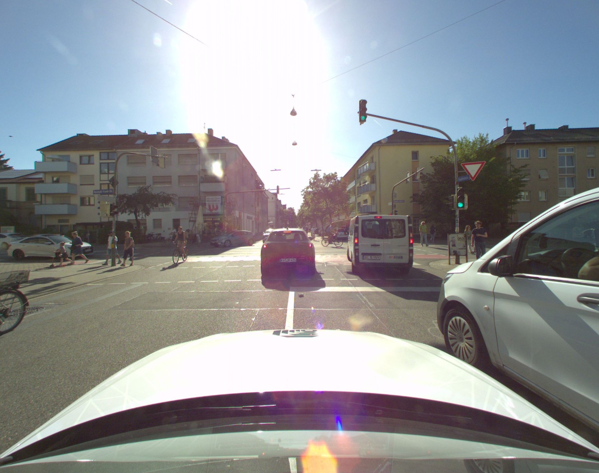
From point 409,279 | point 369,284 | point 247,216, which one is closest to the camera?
point 369,284

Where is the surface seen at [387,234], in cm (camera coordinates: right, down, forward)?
(281, -8, 874)

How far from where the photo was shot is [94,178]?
115ft

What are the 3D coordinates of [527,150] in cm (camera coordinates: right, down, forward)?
(2944, -1099, 3568)

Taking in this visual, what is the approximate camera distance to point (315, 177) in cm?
4440

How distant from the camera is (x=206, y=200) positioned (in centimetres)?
3266

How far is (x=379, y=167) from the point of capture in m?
35.3

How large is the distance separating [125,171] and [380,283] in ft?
126

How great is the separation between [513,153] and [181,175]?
43125mm

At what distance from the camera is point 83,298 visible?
6293 mm

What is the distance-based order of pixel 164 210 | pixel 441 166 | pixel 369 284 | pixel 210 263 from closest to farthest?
pixel 369 284 → pixel 210 263 → pixel 441 166 → pixel 164 210

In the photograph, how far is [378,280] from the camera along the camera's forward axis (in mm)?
8083

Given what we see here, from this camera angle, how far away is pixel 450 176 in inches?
1120

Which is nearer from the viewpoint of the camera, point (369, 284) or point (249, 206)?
point (369, 284)

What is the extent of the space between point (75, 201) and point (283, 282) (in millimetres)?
40480

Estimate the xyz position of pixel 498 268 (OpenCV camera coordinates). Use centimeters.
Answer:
(161, 25, 226)

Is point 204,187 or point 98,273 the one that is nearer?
point 98,273

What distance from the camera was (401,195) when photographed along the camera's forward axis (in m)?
35.4

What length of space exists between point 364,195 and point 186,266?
3452 cm

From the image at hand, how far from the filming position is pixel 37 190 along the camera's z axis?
33488 millimetres

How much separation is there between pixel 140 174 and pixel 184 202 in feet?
22.2

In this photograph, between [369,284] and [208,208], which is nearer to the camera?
[369,284]

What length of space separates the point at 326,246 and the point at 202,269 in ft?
42.4
